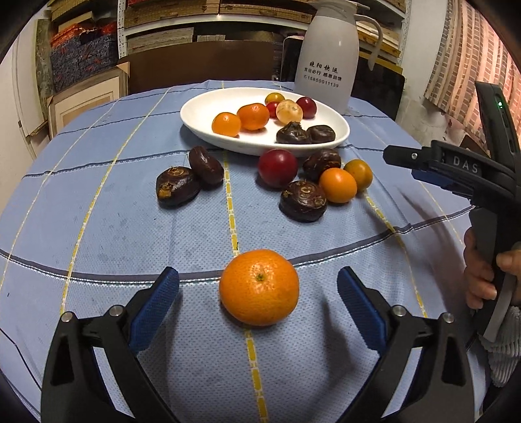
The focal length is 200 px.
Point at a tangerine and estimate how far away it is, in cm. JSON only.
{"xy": [259, 288], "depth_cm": 9.7}
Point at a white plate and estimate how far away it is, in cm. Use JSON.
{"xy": [202, 110], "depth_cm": 29.2}
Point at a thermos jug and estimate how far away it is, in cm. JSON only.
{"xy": [329, 55], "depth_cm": 29.3}
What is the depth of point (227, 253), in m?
0.149
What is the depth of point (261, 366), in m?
0.097
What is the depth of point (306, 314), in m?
0.122
